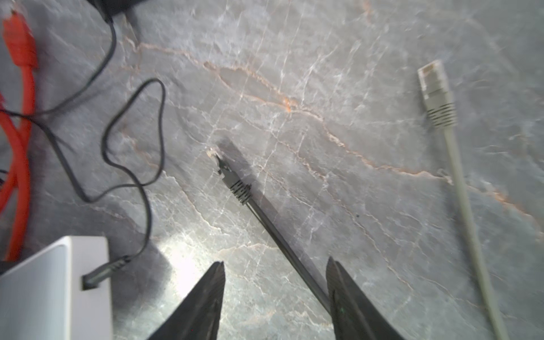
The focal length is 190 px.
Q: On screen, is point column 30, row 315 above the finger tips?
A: No.
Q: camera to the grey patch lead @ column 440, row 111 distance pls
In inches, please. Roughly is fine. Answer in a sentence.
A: It's roughly 5in from the lens.
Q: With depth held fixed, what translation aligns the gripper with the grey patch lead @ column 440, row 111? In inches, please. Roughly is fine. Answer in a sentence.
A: Move 5in right and 2in up.
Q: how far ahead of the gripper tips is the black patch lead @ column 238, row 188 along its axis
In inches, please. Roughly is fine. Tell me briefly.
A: 2in.
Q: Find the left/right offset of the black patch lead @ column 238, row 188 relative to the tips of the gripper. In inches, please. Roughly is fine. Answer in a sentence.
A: I'd say 1in left.
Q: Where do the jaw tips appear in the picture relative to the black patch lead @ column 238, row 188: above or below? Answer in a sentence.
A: In the picture, the jaw tips are below the black patch lead @ column 238, row 188.
